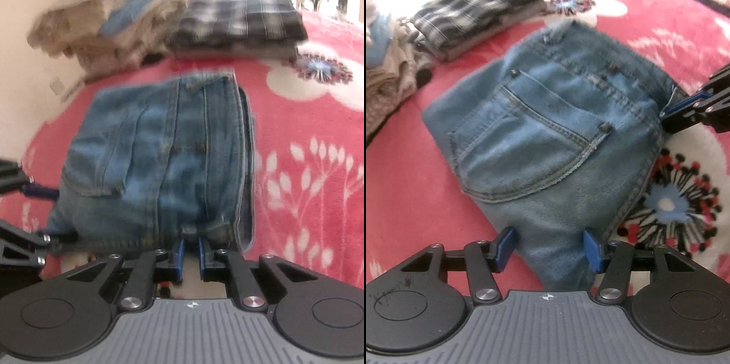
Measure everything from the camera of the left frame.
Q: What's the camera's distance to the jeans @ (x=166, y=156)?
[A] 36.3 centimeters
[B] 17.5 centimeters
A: [B]
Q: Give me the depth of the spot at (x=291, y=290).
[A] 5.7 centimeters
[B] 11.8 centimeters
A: [A]
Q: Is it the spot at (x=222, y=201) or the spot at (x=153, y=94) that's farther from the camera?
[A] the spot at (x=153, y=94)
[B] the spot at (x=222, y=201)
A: [A]
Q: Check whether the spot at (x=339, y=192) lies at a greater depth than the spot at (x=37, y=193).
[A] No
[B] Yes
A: [A]
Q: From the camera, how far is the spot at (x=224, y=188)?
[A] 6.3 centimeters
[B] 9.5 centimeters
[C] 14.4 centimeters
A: [C]
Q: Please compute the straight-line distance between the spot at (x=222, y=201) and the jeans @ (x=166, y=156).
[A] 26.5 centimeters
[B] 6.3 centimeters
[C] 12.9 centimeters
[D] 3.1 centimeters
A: [B]
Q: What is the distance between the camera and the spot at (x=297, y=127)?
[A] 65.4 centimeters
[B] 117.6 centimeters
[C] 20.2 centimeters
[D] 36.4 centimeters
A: [C]
